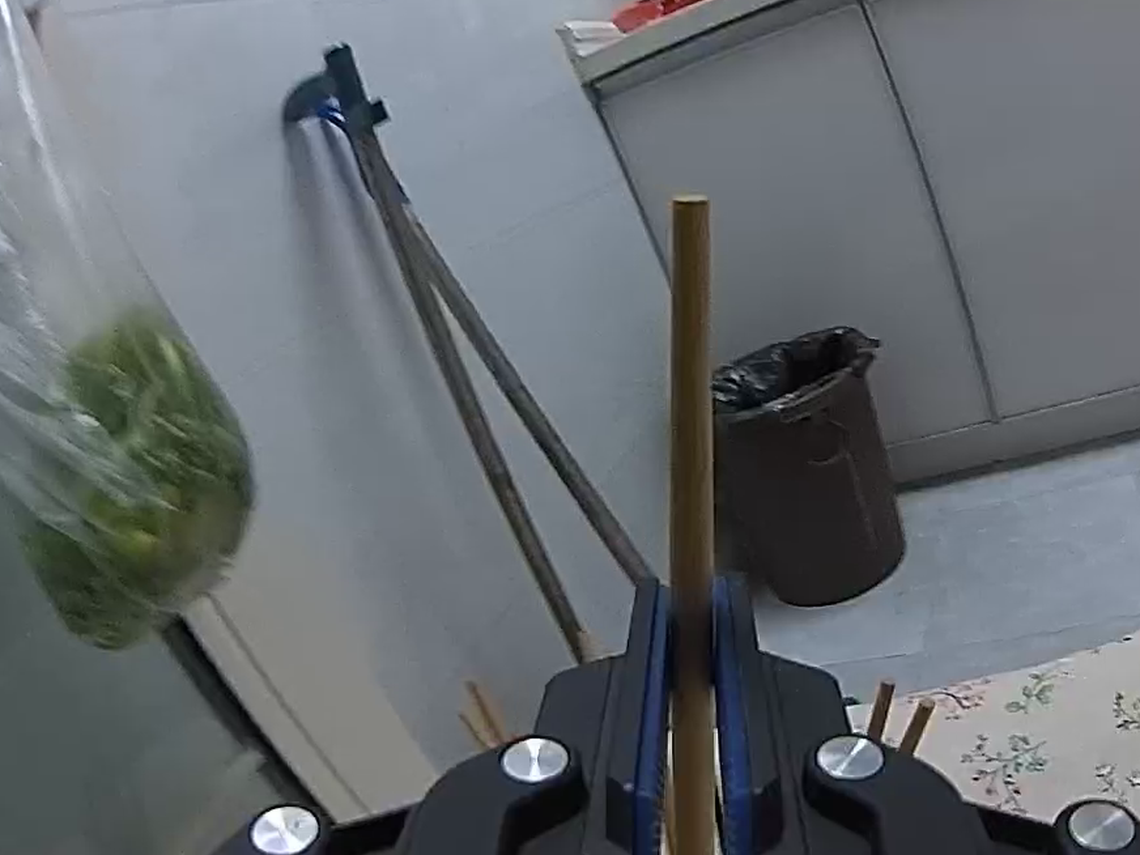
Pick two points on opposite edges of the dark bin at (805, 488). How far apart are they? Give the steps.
Actual span ≈ 36.5 cm
Opposite edges: (787, 341), (823, 604)
Apparent span = sqrt((823 - 787)^2 + (604 - 341)^2) = 265 px
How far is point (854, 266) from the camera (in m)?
1.093
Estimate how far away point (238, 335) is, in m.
0.504
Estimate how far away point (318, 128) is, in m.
0.608
